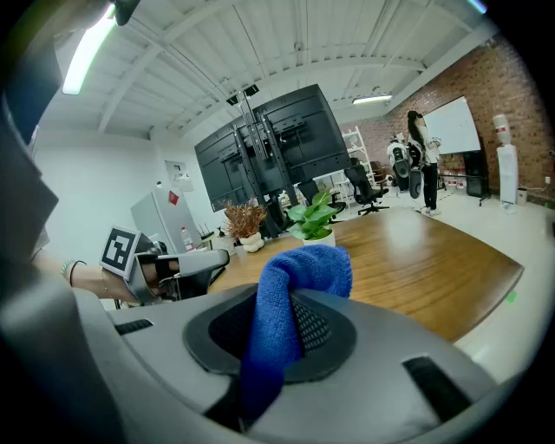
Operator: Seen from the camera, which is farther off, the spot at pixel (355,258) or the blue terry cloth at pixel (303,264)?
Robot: the spot at pixel (355,258)
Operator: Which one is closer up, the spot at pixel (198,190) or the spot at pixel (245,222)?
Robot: the spot at pixel (245,222)
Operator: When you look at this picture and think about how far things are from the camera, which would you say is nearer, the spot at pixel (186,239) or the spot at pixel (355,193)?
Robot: the spot at pixel (186,239)
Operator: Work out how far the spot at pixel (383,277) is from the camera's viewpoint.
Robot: around 22.6 cm
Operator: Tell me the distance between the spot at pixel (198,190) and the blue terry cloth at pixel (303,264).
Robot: around 273.4 cm
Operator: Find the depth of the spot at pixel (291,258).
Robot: around 10.3 cm
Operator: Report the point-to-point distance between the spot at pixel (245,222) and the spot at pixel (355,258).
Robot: around 45.8 cm
